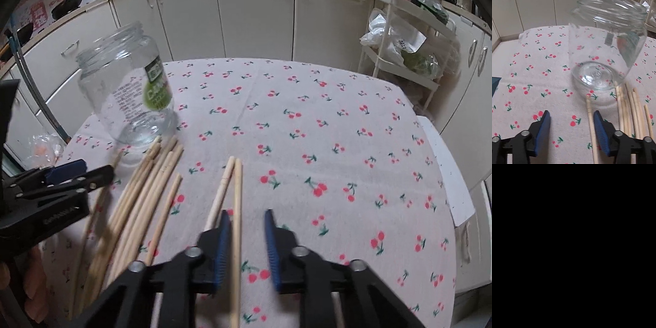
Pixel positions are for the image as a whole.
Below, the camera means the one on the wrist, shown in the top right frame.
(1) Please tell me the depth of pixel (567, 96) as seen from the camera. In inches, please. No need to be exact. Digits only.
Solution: 5
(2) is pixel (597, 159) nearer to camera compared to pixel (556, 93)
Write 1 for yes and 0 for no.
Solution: 1
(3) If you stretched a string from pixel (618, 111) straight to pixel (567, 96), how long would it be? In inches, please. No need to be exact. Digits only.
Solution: 3
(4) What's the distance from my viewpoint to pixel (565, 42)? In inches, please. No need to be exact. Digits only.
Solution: 8
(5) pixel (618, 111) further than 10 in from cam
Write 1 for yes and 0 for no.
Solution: 0
